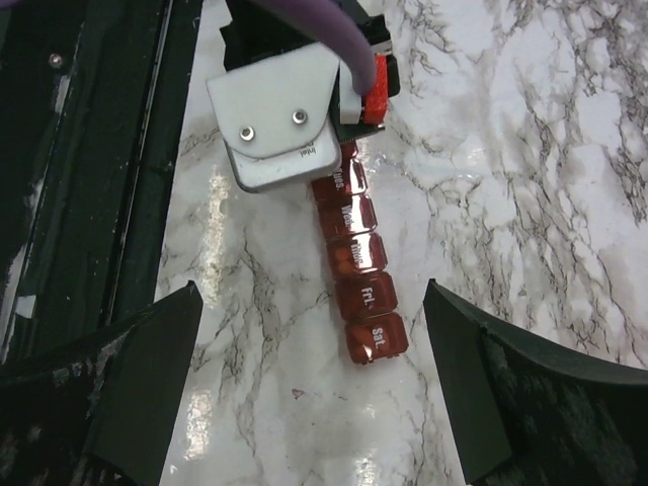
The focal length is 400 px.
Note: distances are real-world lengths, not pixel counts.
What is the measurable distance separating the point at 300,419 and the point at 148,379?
0.185m

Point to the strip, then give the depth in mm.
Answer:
(367, 296), 267 mm

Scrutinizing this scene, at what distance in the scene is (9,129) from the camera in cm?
31.3

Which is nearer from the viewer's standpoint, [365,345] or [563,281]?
[365,345]

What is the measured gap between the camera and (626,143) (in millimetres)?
339

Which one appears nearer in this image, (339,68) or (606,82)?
(339,68)

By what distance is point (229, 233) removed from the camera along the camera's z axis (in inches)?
11.91

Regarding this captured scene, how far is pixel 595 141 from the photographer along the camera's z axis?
33.8 centimetres

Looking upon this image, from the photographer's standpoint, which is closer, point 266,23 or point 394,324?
point 266,23

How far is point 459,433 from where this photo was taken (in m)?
0.113

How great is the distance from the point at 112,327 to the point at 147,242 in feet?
0.699

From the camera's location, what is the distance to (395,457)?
0.873 feet

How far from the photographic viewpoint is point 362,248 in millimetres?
275

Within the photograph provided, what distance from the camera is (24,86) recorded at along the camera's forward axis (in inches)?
12.76

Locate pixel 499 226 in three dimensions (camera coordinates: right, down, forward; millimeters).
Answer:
(137, -15, 314)

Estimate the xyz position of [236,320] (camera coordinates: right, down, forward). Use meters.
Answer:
(-0.065, 0.054, 0.286)

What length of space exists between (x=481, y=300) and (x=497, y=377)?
0.733 ft

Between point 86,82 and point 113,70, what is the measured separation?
0.024m
